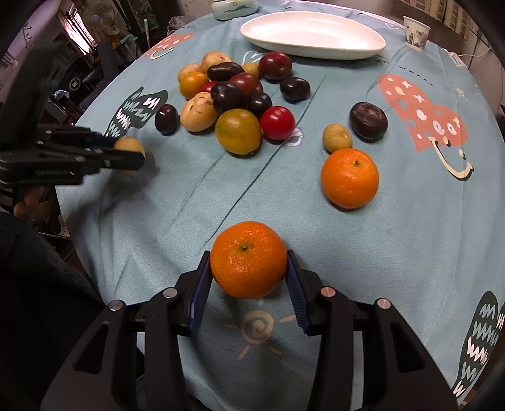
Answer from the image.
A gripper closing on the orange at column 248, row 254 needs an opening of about 4.2cm.
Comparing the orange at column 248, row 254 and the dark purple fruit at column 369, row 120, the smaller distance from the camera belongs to the orange.
